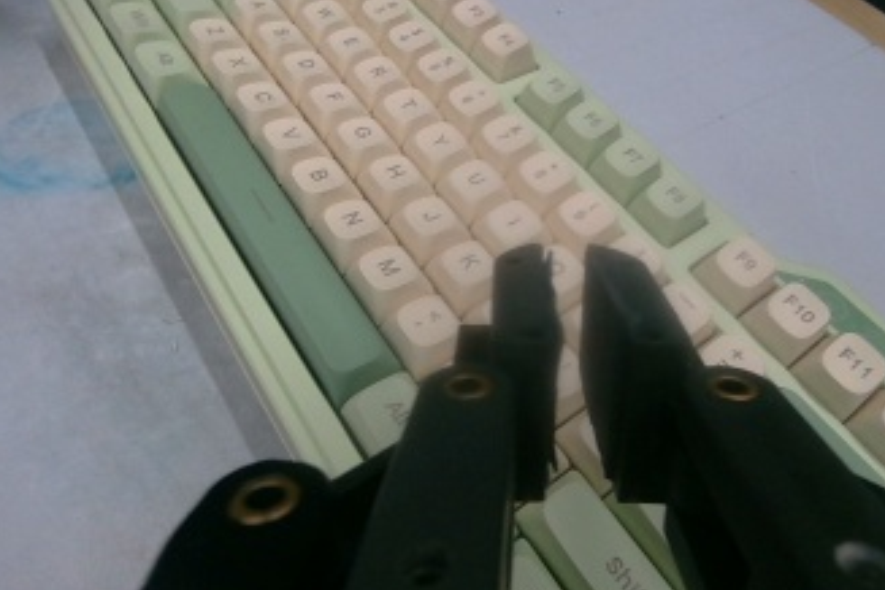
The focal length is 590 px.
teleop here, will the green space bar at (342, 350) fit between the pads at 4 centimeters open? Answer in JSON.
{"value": true}
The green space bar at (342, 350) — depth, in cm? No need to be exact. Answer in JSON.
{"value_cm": 14}
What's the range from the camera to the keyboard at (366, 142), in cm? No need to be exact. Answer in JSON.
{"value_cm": 18}
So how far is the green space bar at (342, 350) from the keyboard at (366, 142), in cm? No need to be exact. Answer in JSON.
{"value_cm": 7}
